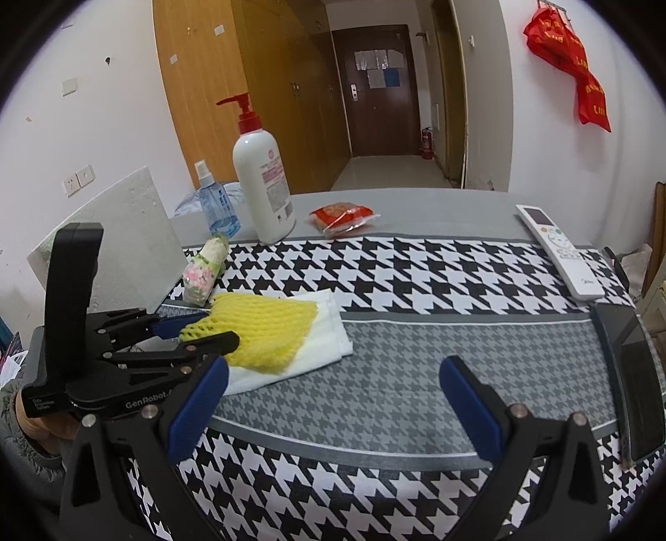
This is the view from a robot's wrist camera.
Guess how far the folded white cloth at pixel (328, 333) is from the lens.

Around 195mm

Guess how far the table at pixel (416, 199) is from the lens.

Around 362mm

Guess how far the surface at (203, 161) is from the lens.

Around 304mm

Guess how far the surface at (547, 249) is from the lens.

Around 217mm

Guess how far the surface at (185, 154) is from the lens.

Around 1297mm

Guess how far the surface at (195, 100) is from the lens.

Around 1036mm

